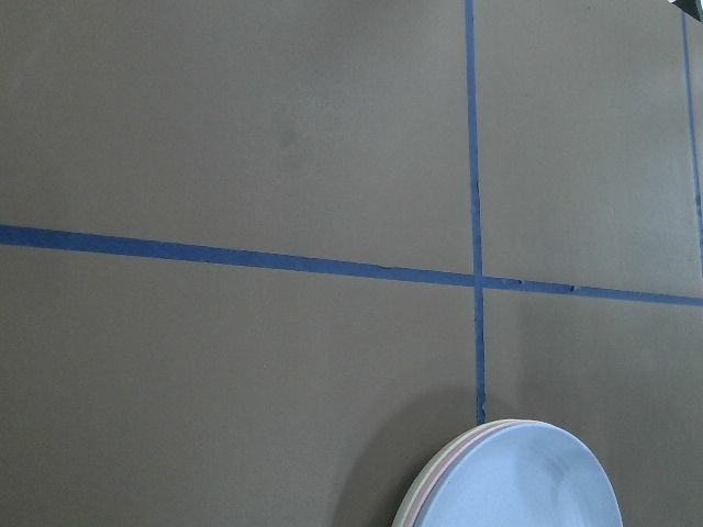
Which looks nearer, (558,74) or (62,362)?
(62,362)

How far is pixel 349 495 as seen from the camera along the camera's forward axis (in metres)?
0.34

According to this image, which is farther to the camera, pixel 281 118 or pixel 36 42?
pixel 281 118

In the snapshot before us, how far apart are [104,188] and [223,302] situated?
93 mm

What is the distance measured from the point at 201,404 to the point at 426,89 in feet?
0.98

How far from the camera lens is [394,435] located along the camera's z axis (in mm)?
366

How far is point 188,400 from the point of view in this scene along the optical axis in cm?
29.6

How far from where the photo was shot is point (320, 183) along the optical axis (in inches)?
14.11

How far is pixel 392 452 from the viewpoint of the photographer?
0.36 meters

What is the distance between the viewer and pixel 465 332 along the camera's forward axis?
0.41 m

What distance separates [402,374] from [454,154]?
0.19 metres

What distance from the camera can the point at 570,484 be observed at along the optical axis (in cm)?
41.7

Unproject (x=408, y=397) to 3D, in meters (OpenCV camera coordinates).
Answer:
(0.041, 0.097, 0.376)

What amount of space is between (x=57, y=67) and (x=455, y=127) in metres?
0.29

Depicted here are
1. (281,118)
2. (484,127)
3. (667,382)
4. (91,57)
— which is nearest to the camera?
(91,57)

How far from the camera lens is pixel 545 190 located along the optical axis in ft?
1.59

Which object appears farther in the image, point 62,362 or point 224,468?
point 224,468

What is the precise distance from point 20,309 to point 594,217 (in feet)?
1.63

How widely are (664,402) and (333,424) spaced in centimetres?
40.8

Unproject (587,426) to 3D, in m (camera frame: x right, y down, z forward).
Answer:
(0.220, 0.150, 0.477)

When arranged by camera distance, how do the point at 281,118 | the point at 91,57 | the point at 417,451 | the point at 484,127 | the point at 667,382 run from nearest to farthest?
the point at 91,57 → the point at 281,118 → the point at 417,451 → the point at 484,127 → the point at 667,382

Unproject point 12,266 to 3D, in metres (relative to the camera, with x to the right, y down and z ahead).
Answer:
(-0.173, 0.000, 0.259)

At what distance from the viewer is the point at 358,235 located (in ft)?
1.22
